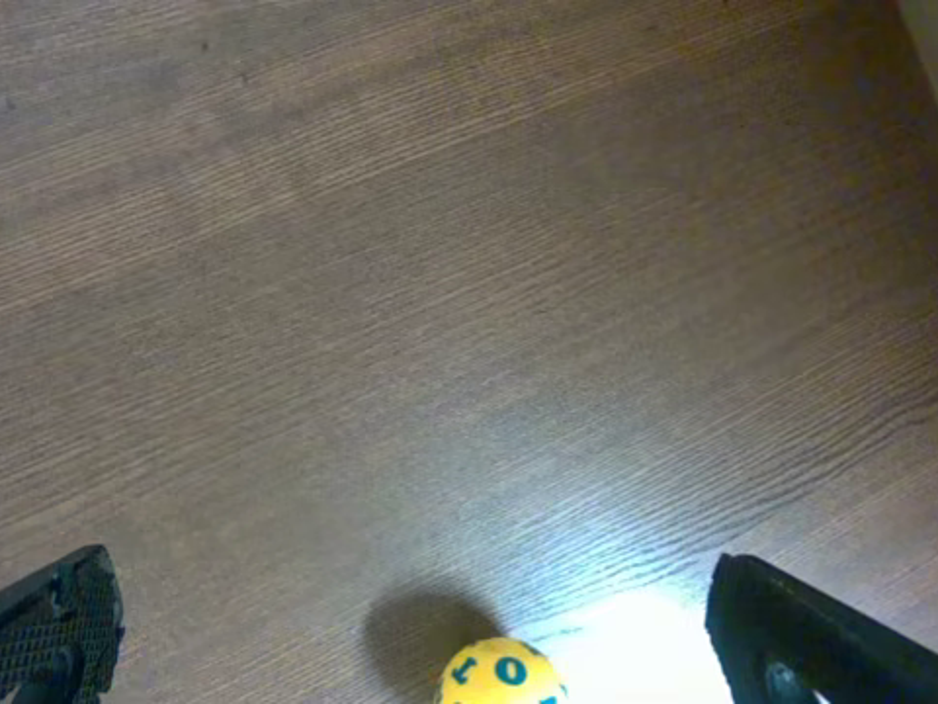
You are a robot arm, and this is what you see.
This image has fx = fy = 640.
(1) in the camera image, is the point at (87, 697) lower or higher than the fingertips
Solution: lower
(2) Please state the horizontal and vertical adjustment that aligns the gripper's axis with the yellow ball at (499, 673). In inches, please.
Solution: right 1.3 inches; down 7.1 inches
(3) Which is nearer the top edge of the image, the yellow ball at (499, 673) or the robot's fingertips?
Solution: the robot's fingertips
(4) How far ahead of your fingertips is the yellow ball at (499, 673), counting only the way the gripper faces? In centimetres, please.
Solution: 12.6 centimetres
